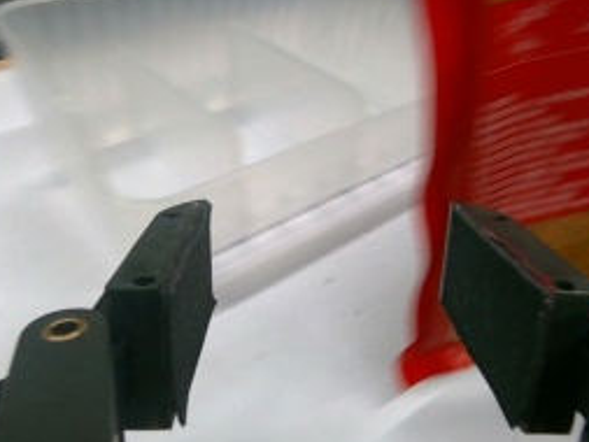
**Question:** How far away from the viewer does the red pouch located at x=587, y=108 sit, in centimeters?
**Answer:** 14cm, roughly.

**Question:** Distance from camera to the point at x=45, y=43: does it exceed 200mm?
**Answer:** yep

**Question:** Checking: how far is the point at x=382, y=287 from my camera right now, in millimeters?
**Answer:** Around 243mm.

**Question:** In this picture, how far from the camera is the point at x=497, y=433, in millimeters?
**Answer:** 190mm.

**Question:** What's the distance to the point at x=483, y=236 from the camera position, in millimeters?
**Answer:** Approximately 86mm.

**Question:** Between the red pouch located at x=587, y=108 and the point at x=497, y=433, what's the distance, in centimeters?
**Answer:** Around 12cm.

